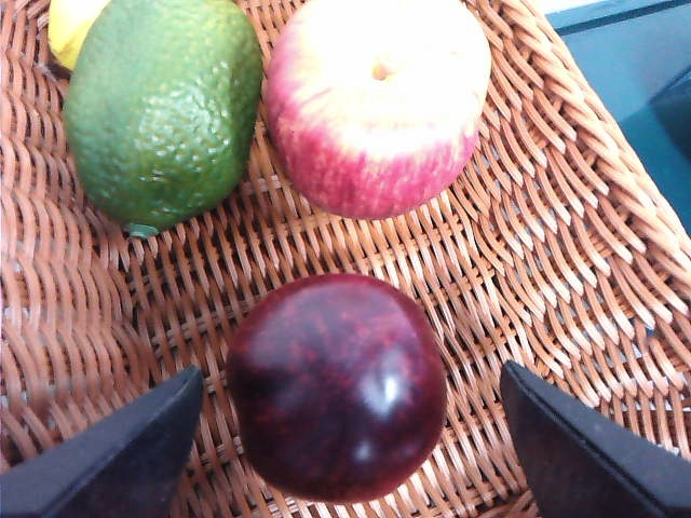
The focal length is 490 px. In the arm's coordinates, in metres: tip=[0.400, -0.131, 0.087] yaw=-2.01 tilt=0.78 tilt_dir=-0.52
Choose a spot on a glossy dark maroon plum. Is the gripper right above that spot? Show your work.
Glossy dark maroon plum: at (337, 387)
Spot straight below the gripper: (357, 377)
Offset right in the picture ≈ -0.005 m
Offset up in the picture ≈ -0.005 m
Picture right, in the arm's axes = (cos(yaw), sin(yaw)) = (cos(-2.01), sin(-2.01)) = (-0.425, -0.905)
Picture up, in the arm's axes = (-sin(yaw), cos(yaw)) = (0.905, -0.425)
Move = offset right * picture right + offset up * picture up = -0.005 * (-0.425, -0.905) + (-0.005) * (0.905, -0.425) = (-0.002, 0.007) m
New position = tip + move = (0.400, -0.131) + (-0.002, 0.007) = (0.398, -0.124) m
Length of the move = sqrt((-0.002)^2 + 0.007^2) = 0.007 m
Lined up (within 0.02 m)? 0.007 < 0.02, so yes
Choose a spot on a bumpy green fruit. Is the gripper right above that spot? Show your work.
Bumpy green fruit: at (163, 107)
Spot straight below the gripper: (357, 377)
Offset right in the picture ≈ -0.055 m
Offset up in the picture ≈ 0.073 m
Picture right, in the arm's axes = (cos(yaw), sin(yaw)) = (cos(-2.01), sin(-2.01)) = (-0.425, -0.905)
Picture up, in the arm's axes = (-sin(yaw), cos(yaw)) = (0.905, -0.425)
Move = offset right * picture right + offset up * picture up = -0.055 * (-0.425, -0.905) + 0.073 * (0.905, -0.425) = (0.089, 0.019) m
New position = tip + move = (0.400, -0.131) + (0.089, 0.019) = (0.489, -0.112) m
Length of the move = sqrt(0.089^2 + 0.019^2) = 0.091 m
Lined up (within 0.02 m)? 0.091 >= 0.02, so no
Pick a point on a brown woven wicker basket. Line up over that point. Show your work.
Brown woven wicker basket: at (561, 269)
Spot straight below the gripper: (357, 377)
Offset right in the picture ≈ 0.072 m
Offset up in the picture ≈ 0.042 m
Picture right, in the arm's axes = (cos(yaw), sin(yaw)) = (cos(-2.01), sin(-2.01)) = (-0.425, -0.905)
Picture up, in the arm's axes = (-sin(yaw), cos(yaw)) = (0.905, -0.425)
Move = offset right * picture right + offset up * picture up = 0.072 * (-0.425, -0.905) + 0.042 * (0.905, -0.425) = (0.007, -0.083) m
New position = tip + move = (0.400, -0.131) + (0.007, -0.083) = (0.407, -0.214) m
Length of the move = sqrt(0.007^2 + (-0.083)^2) = 0.083 m
Lined up before the move (within 0.02 m)? 0.083 >= 0.02, so no
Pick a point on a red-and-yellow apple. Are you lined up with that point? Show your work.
Red-and-yellow apple: at (377, 103)
Spot straight below the gripper: (357, 377)
Offset right in the picture ≈ 0.005 m
Offset up in the picture ≈ 0.070 m
Picture right, in the arm's axes = (cos(yaw), sin(yaw)) = (cos(-2.01), sin(-2.01)) = (-0.425, -0.905)
Picture up, in the arm's axes = (-sin(yaw), cos(yaw)) = (0.905, -0.425)
Move = offset right * picture right + offset up * picture up = 0.005 * (-0.425, -0.905) + 0.070 * (0.905, -0.425) = (0.061, -0.034) m
New position = tip + move = (0.400, -0.131) + (0.061, -0.034) = (0.461, -0.165) m
Length of the move = sqrt(0.061^2 + (-0.034)^2) = 0.070 m
Lined up (within 0.02 m)? 0.070 >= 0.02, so no
